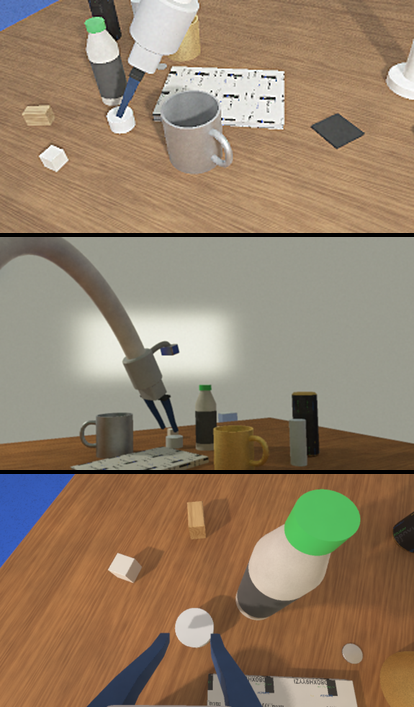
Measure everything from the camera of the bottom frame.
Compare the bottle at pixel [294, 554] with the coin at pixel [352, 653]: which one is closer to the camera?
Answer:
the bottle
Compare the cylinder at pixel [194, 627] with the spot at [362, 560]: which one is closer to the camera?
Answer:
the cylinder at pixel [194, 627]
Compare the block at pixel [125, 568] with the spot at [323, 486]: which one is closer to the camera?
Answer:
the block at pixel [125, 568]
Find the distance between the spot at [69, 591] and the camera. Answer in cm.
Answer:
24.4 cm
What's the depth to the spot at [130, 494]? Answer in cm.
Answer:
29.2 cm
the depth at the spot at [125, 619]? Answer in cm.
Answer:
22.9 cm
